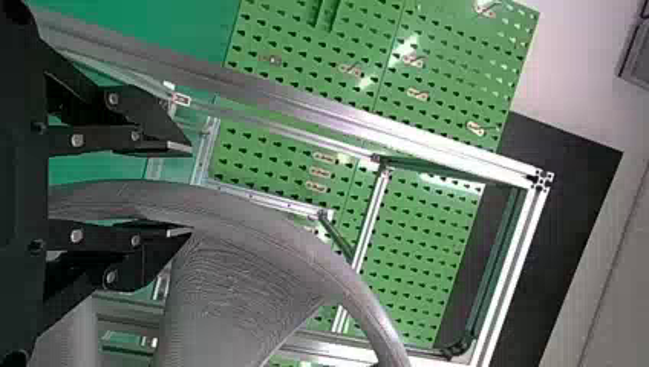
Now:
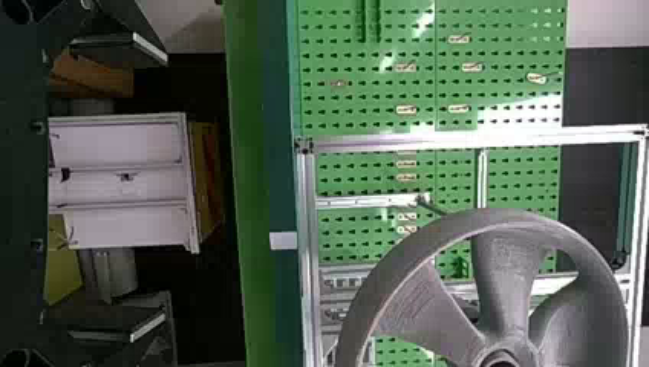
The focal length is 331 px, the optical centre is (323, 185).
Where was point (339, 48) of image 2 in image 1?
[284, 22]
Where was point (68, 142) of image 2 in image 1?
out of view
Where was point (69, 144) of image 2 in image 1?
out of view
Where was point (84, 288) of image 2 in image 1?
out of view
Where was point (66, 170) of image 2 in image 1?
out of view
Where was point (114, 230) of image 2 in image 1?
out of view
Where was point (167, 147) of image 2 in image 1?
out of view
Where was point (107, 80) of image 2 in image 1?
out of view
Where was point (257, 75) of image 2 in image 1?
out of view
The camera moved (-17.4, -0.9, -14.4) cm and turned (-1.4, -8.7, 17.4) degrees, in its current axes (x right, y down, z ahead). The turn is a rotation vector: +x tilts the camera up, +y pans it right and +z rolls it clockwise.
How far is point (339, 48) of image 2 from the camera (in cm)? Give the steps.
In image 1: (284, 22)
Lens distortion: small
With the camera's turn undone = (284, 22) rotated by (1.4, 8.7, -17.4) degrees = (286, 26)
Shift in x = 286 - 339 = -53 px
Pixels from centre = 286 - 323 = -37 px
Depth = (focal length × move right - pixels from centre × move ahead) / shift = (331 × (-17.4) - (-37) × (-14.4)) / (-53) = (-5759.4 - 532.8) / (-53) = -6292.2 / (-53) = 118.7 cm
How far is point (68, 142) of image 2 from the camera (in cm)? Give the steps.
In image 1: out of view, so can't triangulate
Depth ≈ 81.3 cm
